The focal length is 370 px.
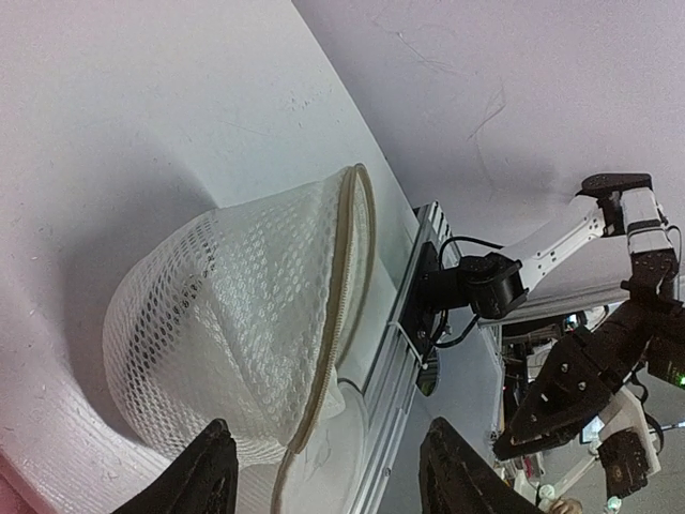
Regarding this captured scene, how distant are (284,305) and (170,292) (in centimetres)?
4.9

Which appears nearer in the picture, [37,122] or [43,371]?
[43,371]

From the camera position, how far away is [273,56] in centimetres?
40.1

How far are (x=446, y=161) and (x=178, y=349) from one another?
0.56 metres

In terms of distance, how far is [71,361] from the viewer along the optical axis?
0.566ft

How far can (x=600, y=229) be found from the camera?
0.46 m

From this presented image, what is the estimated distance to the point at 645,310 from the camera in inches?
10.27

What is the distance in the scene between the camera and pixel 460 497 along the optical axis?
6.5 cm

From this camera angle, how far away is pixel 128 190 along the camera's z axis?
0.23 metres

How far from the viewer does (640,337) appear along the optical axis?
24.5 cm

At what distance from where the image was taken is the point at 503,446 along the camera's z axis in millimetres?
254

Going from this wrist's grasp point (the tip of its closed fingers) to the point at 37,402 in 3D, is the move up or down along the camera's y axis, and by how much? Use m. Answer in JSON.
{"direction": "down", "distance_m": 0.033}

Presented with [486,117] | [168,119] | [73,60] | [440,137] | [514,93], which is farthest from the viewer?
[440,137]

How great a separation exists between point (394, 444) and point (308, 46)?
0.55m

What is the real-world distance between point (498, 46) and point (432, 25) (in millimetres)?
105

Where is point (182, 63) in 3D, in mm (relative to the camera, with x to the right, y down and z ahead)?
(-140, -173, 288)

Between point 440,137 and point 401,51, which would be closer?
point 401,51

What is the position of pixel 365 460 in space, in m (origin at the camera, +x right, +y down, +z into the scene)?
(0.035, 0.230, 0.355)

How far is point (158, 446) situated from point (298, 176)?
299mm

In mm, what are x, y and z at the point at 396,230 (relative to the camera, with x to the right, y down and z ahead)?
(97, -31, 557)

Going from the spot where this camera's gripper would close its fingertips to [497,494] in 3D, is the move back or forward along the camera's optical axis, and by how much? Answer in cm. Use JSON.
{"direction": "back", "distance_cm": 3.7}

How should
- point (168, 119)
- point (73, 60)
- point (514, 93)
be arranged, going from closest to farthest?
point (73, 60) < point (168, 119) < point (514, 93)

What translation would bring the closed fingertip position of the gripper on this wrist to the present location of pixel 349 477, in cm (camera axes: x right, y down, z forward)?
(1.8, 18.2, 23.8)

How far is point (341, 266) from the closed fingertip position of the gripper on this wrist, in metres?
0.07

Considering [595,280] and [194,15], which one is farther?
[595,280]

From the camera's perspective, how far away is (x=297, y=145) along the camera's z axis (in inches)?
15.76

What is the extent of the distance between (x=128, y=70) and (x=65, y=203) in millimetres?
128
